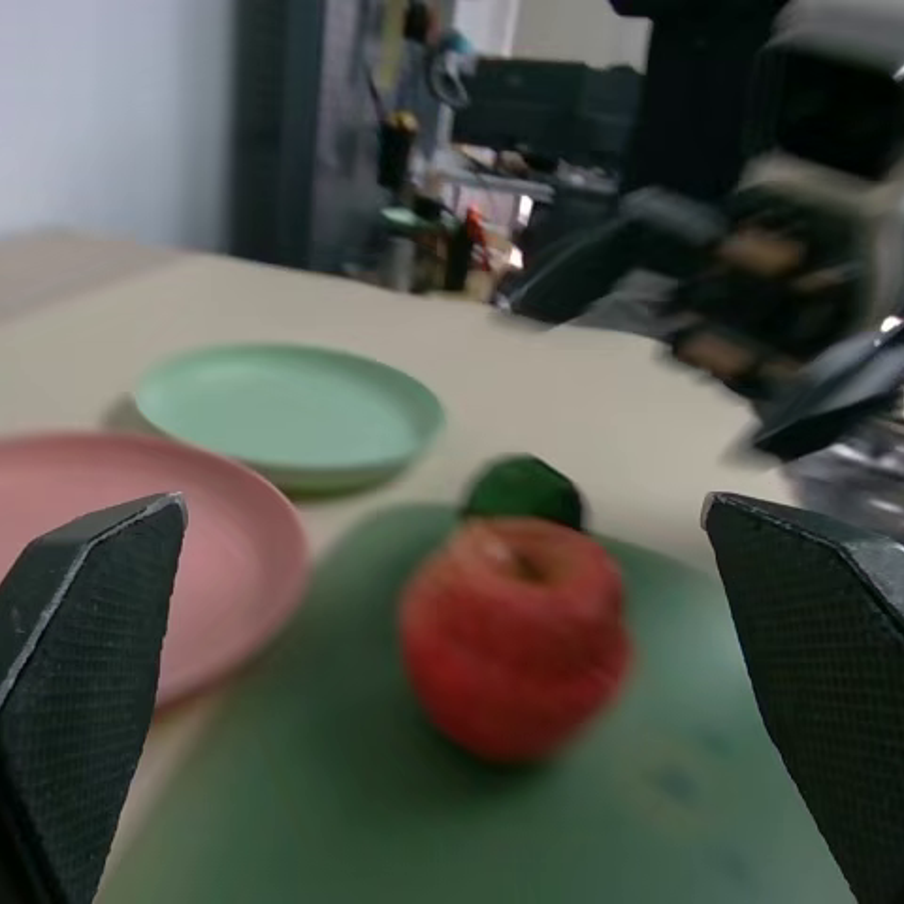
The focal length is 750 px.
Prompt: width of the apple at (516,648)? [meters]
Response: about 0.079 m

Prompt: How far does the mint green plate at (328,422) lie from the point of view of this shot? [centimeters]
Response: about 47.6 cm

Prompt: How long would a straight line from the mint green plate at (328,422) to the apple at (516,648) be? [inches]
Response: about 11.0 in

